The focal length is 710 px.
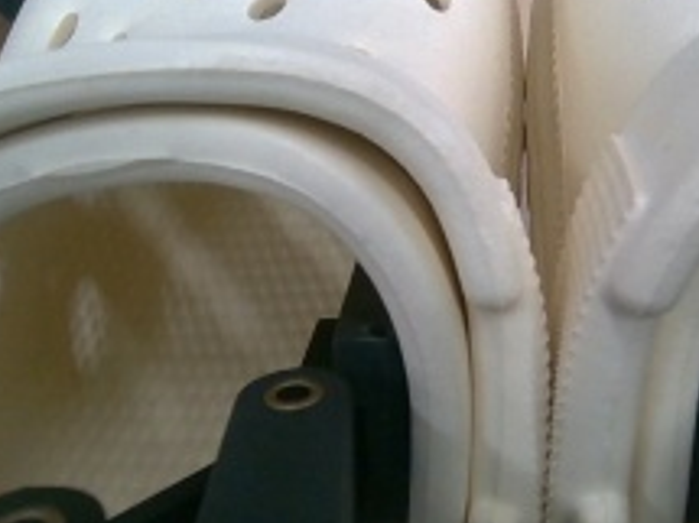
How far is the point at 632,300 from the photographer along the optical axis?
0.06 metres

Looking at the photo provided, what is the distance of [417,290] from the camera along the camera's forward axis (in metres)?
0.07

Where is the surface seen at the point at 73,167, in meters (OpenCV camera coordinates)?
(-0.026, -0.009, 0.073)

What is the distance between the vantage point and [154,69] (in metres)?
0.07

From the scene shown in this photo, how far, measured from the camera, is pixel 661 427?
2.70 inches

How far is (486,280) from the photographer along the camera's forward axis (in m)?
0.07

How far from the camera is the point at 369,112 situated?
67 millimetres

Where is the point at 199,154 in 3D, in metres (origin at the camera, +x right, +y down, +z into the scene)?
(-0.014, -0.010, 0.070)

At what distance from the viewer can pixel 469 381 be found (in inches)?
2.92

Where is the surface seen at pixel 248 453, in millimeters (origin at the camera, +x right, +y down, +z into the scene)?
(-9, 17, 66)

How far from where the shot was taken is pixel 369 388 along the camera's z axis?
78mm

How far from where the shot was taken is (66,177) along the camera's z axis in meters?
0.07

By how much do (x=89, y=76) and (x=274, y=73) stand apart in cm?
1.7

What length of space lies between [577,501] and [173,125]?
5.5 centimetres
